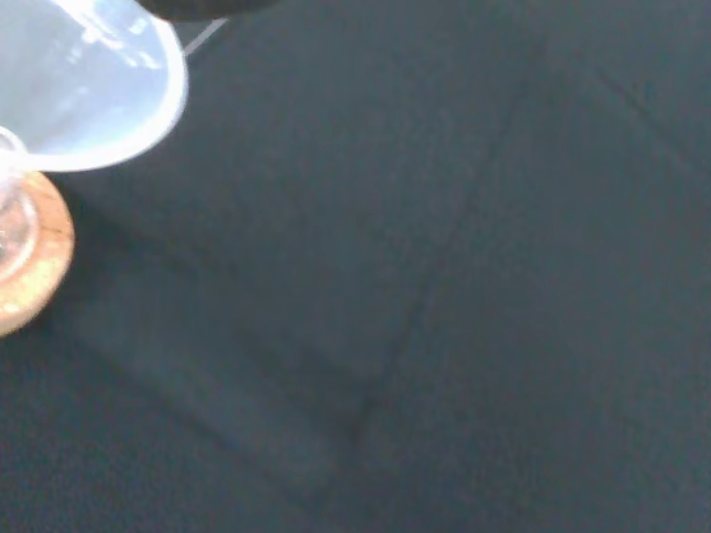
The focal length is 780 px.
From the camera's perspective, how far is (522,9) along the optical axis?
1.923 ft

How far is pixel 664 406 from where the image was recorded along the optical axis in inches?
20.34

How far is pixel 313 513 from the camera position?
371 millimetres

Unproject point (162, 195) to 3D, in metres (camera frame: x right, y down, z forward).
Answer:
(-0.095, -0.035, 0.387)

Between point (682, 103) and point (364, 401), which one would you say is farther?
point (682, 103)

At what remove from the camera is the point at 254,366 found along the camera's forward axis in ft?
1.249

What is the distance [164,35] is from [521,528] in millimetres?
318

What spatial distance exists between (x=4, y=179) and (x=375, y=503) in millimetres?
232

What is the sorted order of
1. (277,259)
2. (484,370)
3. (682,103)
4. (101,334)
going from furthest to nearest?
(682,103) > (484,370) > (277,259) > (101,334)

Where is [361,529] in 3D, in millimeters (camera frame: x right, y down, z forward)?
(3, 128, 380)

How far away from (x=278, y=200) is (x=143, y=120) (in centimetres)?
18.5

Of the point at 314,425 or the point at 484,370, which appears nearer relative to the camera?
the point at 314,425

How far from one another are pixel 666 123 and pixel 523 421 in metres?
0.315

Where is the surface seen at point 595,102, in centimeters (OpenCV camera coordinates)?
(18.3, -12.6, 59.2)

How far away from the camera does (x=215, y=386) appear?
367 mm

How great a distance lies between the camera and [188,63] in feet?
1.380

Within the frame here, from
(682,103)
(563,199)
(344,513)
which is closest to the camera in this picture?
(344,513)

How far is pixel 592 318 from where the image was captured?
1.677 ft

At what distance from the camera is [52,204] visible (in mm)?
329

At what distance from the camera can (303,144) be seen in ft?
1.445

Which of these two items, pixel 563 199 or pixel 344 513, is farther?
pixel 563 199

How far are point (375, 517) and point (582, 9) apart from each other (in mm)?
444

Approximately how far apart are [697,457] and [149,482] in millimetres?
362
